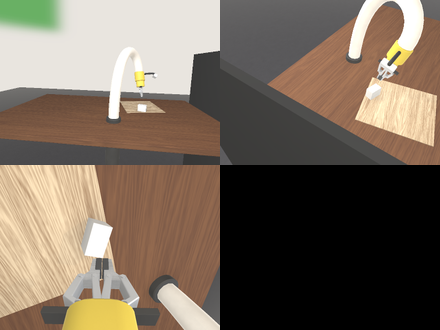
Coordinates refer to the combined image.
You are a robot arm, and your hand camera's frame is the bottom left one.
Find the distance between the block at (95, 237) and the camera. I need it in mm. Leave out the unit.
215
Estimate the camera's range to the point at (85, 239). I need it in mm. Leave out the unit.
236
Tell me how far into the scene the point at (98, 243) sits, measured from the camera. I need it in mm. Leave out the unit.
220
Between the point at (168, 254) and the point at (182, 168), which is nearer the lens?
point at (182, 168)
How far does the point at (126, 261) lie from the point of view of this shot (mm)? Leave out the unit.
320
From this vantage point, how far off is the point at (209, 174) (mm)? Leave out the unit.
300
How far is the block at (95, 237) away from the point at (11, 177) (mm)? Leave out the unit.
151
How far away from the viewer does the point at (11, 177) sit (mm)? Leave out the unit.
182
